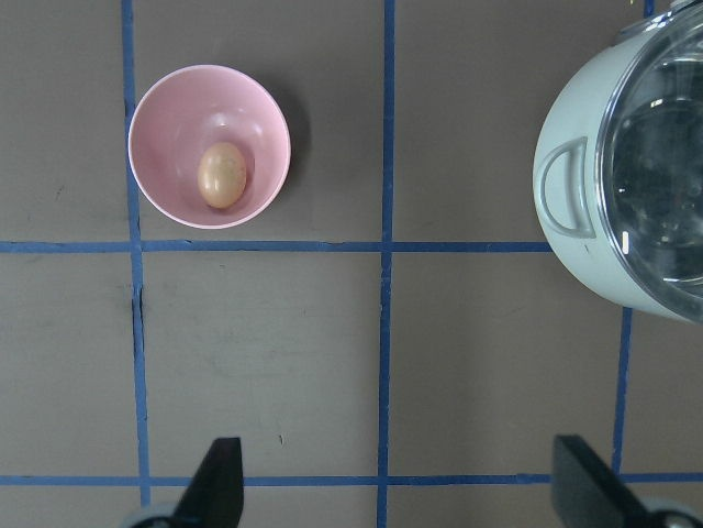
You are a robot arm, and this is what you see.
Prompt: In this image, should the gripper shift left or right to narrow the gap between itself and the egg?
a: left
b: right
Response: a: left

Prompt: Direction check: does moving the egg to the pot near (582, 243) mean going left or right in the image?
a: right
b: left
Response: a: right

